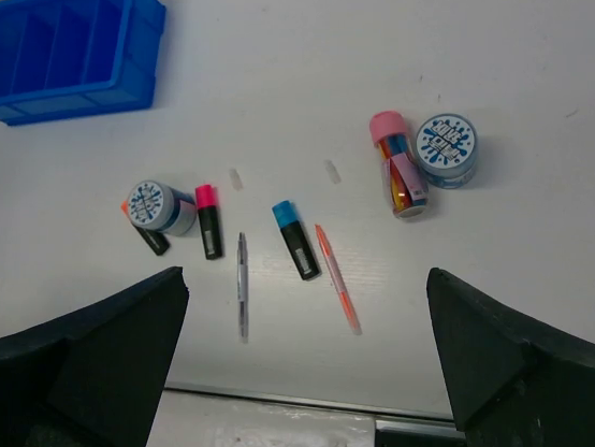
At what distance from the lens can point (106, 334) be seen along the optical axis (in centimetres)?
9.7

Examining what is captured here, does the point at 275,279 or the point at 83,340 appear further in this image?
the point at 275,279

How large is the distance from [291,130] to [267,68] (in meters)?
0.11

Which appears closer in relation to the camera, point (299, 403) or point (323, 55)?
point (299, 403)

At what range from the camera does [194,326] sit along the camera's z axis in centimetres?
58.2

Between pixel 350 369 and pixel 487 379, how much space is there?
1.386ft

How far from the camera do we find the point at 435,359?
458 millimetres

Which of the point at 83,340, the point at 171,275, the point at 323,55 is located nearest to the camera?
the point at 83,340

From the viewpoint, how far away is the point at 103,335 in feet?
0.32

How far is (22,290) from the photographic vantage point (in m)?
0.72

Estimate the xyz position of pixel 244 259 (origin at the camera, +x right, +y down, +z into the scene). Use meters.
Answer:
(-0.071, 0.048, 0.572)

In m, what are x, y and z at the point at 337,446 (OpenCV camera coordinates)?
(0.046, 0.255, 0.477)

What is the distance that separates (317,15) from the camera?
0.60 meters

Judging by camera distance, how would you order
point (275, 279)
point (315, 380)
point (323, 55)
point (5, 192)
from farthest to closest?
point (5, 192)
point (323, 55)
point (275, 279)
point (315, 380)

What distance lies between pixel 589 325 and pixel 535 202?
0.14 meters

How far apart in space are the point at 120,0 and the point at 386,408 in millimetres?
737

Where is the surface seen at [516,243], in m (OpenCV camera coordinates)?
(0.240, 0.022, 0.448)

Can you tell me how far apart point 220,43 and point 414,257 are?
1.459 ft

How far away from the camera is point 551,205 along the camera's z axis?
441 mm

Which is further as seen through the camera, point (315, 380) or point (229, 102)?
point (229, 102)

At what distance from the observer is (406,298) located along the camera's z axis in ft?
1.58

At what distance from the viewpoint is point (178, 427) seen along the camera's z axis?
557mm

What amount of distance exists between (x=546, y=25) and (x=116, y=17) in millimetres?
661
